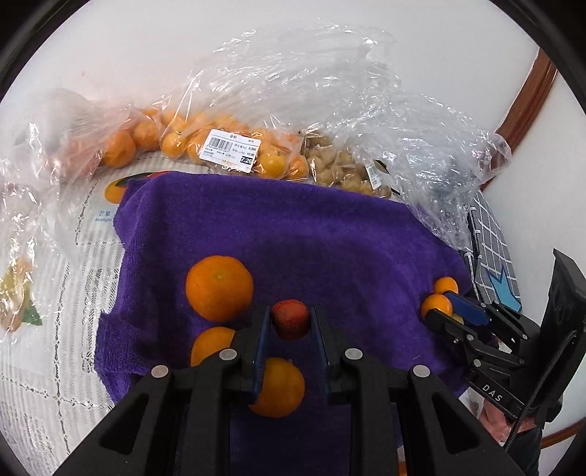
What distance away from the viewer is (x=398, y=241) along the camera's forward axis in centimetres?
24.2

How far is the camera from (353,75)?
213 millimetres

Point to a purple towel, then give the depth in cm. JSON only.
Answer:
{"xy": [293, 234], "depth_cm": 19.5}

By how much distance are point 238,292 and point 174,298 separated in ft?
0.149

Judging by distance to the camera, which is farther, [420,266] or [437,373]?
[420,266]

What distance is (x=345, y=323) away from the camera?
0.164 meters

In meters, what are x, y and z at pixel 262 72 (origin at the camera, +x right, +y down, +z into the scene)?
(-0.031, -0.207, 0.193)

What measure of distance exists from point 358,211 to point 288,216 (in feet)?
0.246

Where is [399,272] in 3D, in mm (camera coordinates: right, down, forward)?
(113, 20, 214)

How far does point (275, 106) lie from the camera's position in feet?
0.721

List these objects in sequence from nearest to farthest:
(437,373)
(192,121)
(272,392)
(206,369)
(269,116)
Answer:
(206,369) < (272,392) < (437,373) < (192,121) < (269,116)

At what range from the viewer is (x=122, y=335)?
7.3 centimetres

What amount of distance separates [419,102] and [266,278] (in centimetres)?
26.6

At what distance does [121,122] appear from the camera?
153 mm

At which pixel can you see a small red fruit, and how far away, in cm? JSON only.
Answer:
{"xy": [290, 319], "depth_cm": 11.1}

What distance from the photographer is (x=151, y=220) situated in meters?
0.125

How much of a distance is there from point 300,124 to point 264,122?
49 millimetres

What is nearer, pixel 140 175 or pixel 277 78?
pixel 140 175

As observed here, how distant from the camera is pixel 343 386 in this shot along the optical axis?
6.7 cm
